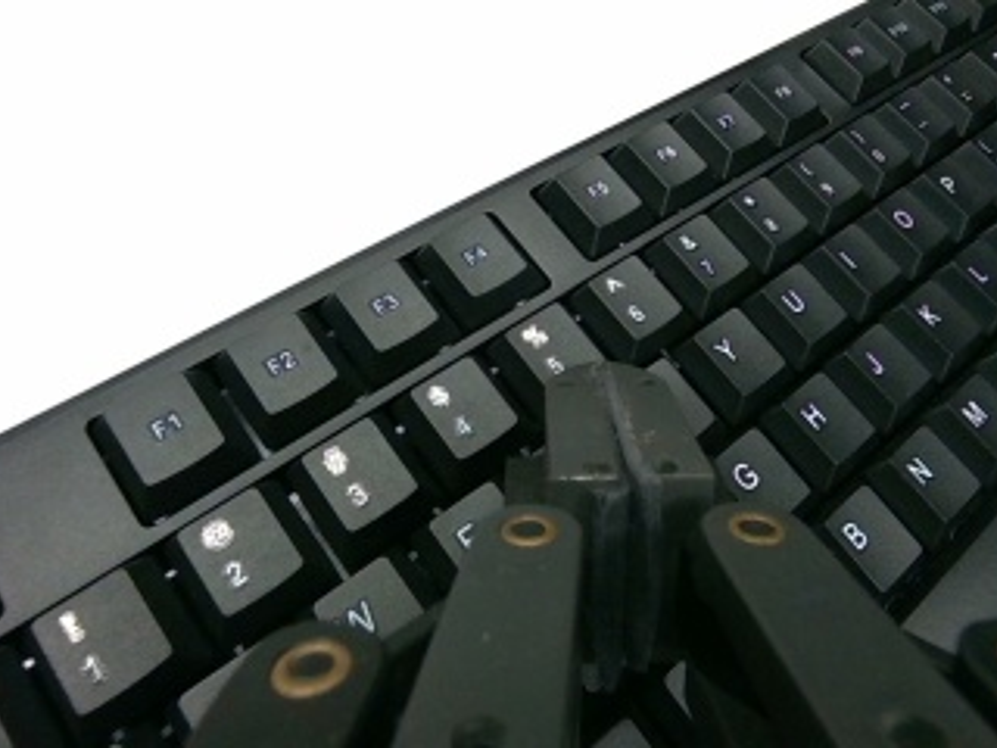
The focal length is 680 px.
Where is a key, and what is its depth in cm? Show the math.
Location: (172, 441)
Opposite edges: (113, 474), (224, 406)
Apparent span = √((224 − 113)² + (474 − 406)²) = 130 px
True span ≈ 1.8 cm
Depth = focal length × true span / apparent span = 680 × 1.8 / 130 = 9.4 cm
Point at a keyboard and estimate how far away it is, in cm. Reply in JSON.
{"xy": [873, 241], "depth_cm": 14.0}
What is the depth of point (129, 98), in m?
0.150
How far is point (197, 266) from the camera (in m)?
0.135
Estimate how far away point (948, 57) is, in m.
0.178
